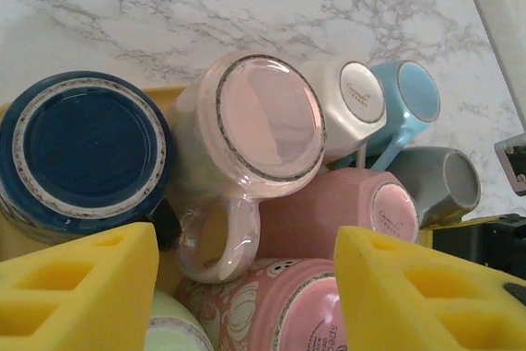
In this photo, which way should my eyes move to go from the dark blue mug at (82, 160) to the pink mug at (283, 308), right or left?
Answer: Right
Going by the picture, should the dark blue mug at (82, 160) be shifted left or right to make it more off-centre?
Answer: Left
